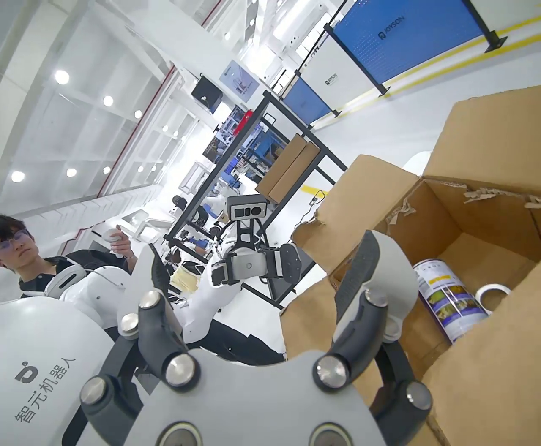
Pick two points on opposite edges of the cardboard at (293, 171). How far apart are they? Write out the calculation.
True size ≈ 31.1 cm
Opposite edges: (272, 200), (314, 145)
Size in the image = √((314 − 272)² + (200 − 145)²) = 69 px
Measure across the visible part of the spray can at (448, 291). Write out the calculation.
True size ≈ 6.2 cm
Opposite edges: (429, 308), (461, 282)
Size in the image = √((461 − 429)² + (308 − 282)²) = 41 px
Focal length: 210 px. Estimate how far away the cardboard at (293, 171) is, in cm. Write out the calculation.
Depth = focal length × true size ÷ size in the image = 210 × 31.1 ÷ 69 = 94.7 cm
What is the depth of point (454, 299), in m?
0.28
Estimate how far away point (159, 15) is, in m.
3.26
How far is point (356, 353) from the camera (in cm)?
6.2
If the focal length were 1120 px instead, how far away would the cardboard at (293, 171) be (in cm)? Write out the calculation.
Depth = focal length × true size ÷ size in the image = 1120 × 31.1 ÷ 69 = 504.8 cm
